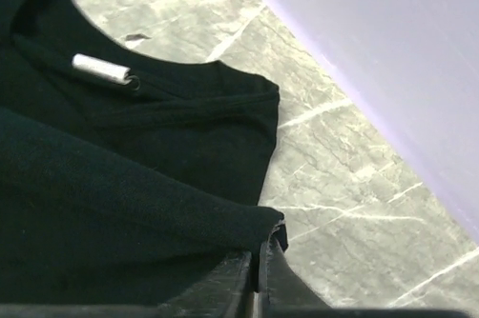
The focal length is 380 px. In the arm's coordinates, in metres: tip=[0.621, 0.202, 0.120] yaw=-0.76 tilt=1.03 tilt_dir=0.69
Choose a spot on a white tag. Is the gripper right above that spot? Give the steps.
White tag: pixel (110, 71)
Spot straight below the gripper: (235, 244)
Error right in the picture ~ -0.079 m
Error up in the picture ~ 0.103 m
Picture right, in the arm's axes = (cos(yaw), sin(yaw)) = (cos(-0.76), sin(-0.76)) = (0.725, -0.689)
Picture up, in the arm's axes = (-sin(yaw), cos(yaw)) = (0.689, 0.725)
Move = error right * picture right + error up * picture up = -0.079 * (0.725, -0.689) + 0.103 * (0.689, 0.725) = (0.014, 0.129) m
Target = tip + move = (0.621, 0.202) + (0.014, 0.129) = (0.635, 0.331) m
Length of the move = sqrt(0.014**2 + 0.129**2) = 0.130 m
Lined up (within 0.02 m)? 0.130 >= 0.02, so no
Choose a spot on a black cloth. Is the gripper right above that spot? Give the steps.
Black cloth: pixel (47, 211)
Spot straight below the gripper: (235, 244)
Error right in the picture ~ -0.106 m
Error up in the picture ~ 0.017 m
Picture right, in the arm's axes = (cos(yaw), sin(yaw)) = (cos(-0.76), sin(-0.76)) = (0.725, -0.689)
Picture up, in the arm's axes = (-sin(yaw), cos(yaw)) = (0.689, 0.725)
Move = error right * picture right + error up * picture up = -0.106 * (0.725, -0.689) + 0.017 * (0.689, 0.725) = (-0.065, 0.085) m
Target = tip + move = (0.621, 0.202) + (-0.065, 0.085) = (0.556, 0.287) m
Length of the move = sqrt((-0.065)**2 + 0.085**2) = 0.107 m
Lined up (within 0.02 m)? 0.107 >= 0.02, so no
